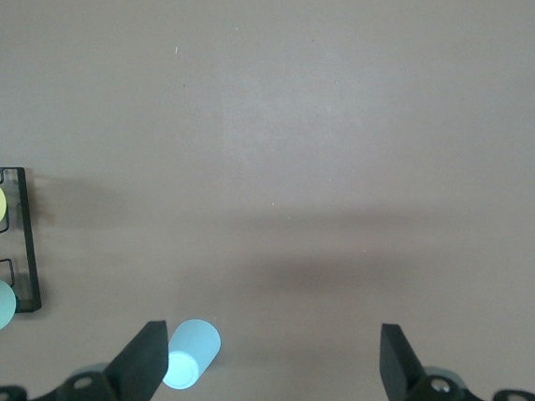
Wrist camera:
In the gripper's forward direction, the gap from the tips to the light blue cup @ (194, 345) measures 33.1 centimeters.
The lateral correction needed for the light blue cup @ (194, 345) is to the left.
